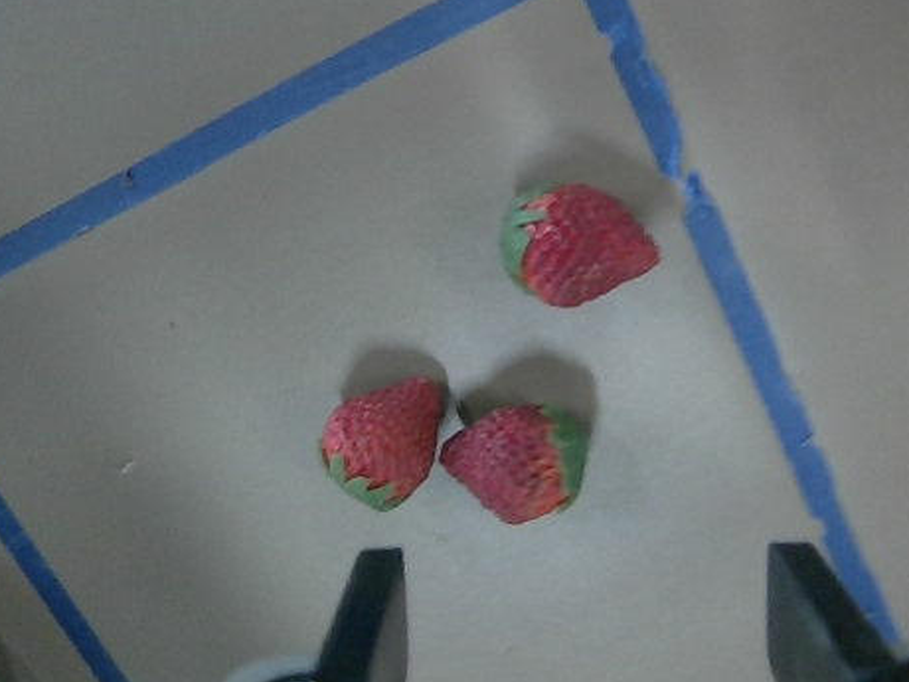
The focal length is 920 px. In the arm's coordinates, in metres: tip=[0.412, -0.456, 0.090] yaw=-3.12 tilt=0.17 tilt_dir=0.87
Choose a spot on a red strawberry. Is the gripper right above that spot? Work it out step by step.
Red strawberry: at (576, 244)
Going straight down, the gripper lands at: (600, 382)
Offset right in the picture ≈ -0.005 m
Offset up in the picture ≈ 0.047 m
Picture right, in the arm's axes = (cos(yaw), sin(yaw)) = (cos(-3.12), sin(-3.12)) = (-1.000, -0.022)
Picture up, in the arm's axes = (-sin(yaw), cos(yaw)) = (0.022, -1.000)
Move = offset right * picture right + offset up * picture up = -0.005 * (-1.000, -0.022) + 0.047 * (0.022, -1.000) = (0.006, -0.047) m
Target = tip + move = (0.412, -0.456) + (0.006, -0.047) = (0.418, -0.503) m
Length of the move = sqrt(0.006^2 + (-0.047)^2) = 0.047 m
Lined up (within 0.02 m)? 0.047 >= 0.02, so no
